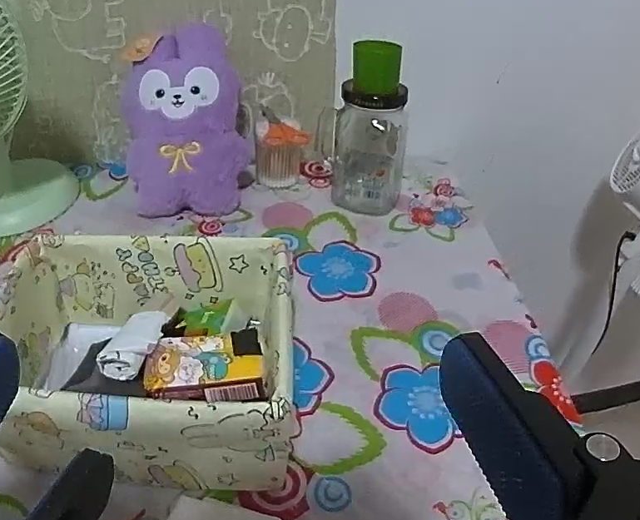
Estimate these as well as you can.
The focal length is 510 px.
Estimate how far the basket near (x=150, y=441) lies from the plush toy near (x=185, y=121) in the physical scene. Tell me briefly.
Straight line: 36.9 cm.
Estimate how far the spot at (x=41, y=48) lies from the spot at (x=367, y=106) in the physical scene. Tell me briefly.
Straight line: 42.8 cm.
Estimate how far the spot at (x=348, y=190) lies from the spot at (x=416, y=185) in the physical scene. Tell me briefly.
Straight line: 12.1 cm.
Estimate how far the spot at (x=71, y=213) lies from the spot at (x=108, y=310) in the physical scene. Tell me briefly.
Straight line: 23.1 cm.
